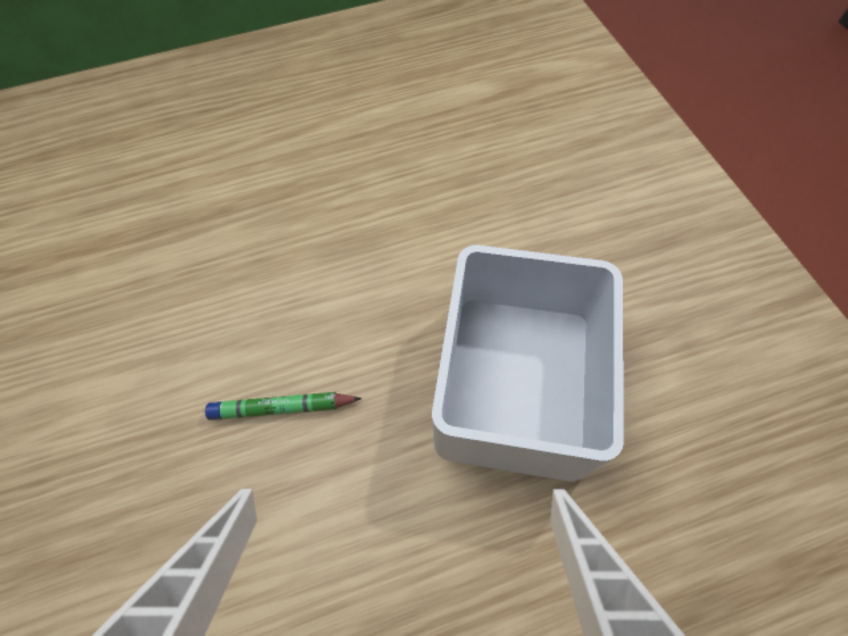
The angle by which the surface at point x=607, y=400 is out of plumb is 1 degree.
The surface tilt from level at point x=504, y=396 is 0 degrees.
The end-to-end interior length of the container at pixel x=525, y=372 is 13.0 cm.
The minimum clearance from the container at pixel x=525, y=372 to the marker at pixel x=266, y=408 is 6.1 cm.
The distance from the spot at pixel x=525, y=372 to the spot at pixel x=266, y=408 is 20.4 cm.
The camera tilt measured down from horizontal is 63 degrees.
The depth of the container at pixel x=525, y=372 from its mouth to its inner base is 7.4 cm.
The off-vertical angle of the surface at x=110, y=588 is 90 degrees.
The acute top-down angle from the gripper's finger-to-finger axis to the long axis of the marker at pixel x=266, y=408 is 5 degrees.
